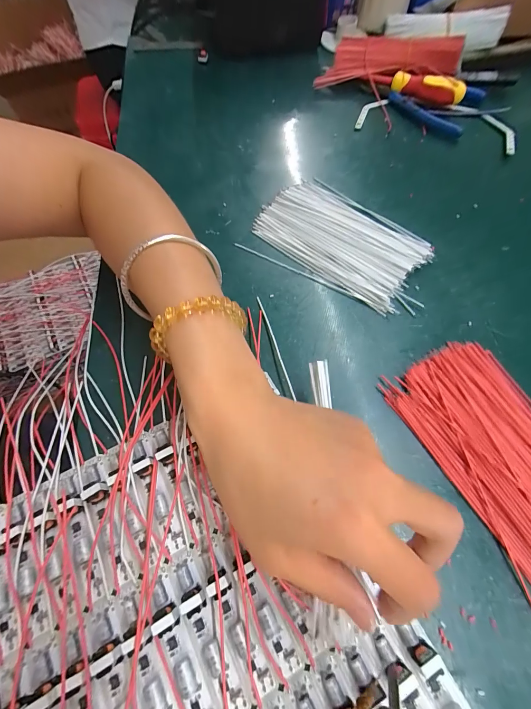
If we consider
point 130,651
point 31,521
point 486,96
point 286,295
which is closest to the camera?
point 130,651

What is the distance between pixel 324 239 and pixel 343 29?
0.978 ft

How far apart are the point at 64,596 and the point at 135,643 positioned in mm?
51

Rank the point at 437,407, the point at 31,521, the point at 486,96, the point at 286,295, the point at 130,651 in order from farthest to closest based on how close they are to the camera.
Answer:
the point at 486,96, the point at 286,295, the point at 437,407, the point at 31,521, the point at 130,651

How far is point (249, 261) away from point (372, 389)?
150 mm

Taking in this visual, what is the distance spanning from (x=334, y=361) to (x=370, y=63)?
1.137 feet

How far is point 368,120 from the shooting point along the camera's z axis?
350 millimetres

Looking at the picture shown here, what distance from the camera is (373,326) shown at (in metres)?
0.248

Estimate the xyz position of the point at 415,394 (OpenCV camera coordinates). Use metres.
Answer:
(0.102, 0.028, 0.215)

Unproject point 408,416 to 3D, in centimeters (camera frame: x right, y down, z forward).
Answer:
(9.6, 4.1, 21.3)

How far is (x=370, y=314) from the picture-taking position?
25.3 cm

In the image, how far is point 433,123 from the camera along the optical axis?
338mm

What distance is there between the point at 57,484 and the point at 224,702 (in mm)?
145

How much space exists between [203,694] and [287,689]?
0.133 feet

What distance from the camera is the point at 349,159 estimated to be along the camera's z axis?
1.071 feet

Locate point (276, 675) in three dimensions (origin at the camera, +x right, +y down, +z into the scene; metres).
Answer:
(0.005, 0.158, 0.155)

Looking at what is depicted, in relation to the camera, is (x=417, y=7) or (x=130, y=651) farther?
(x=417, y=7)

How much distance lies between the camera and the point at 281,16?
414 millimetres

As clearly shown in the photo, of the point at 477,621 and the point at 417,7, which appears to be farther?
the point at 417,7

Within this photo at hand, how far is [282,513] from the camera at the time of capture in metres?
0.124

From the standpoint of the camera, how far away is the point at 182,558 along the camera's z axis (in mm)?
177

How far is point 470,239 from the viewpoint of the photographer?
283mm
